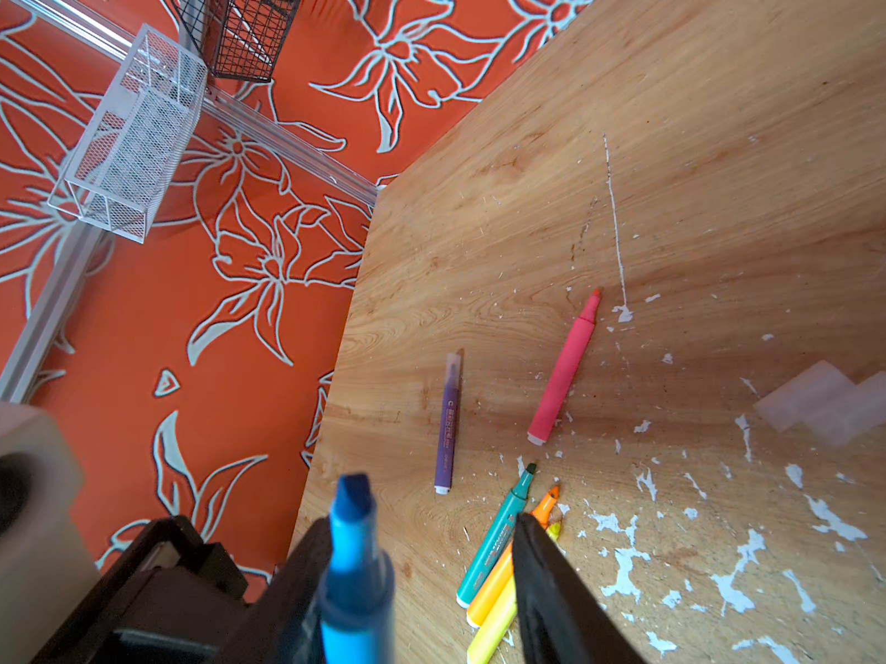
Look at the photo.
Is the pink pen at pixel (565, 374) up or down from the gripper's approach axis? down
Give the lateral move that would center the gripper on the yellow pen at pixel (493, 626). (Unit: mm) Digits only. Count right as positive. 52
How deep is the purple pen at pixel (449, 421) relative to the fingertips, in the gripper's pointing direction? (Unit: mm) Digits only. 238
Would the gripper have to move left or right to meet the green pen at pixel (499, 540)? right
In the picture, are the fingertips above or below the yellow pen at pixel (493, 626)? above
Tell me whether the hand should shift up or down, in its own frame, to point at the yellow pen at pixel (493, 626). down
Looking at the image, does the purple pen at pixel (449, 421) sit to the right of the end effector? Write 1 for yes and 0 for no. 1
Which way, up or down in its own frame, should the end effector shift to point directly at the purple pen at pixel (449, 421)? down
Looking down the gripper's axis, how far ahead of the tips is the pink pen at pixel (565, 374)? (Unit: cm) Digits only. 17.7
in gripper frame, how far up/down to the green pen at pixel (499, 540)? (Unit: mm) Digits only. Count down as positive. 186
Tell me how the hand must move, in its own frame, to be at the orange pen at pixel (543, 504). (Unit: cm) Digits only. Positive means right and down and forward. (8.8, 14.5, 12.2)
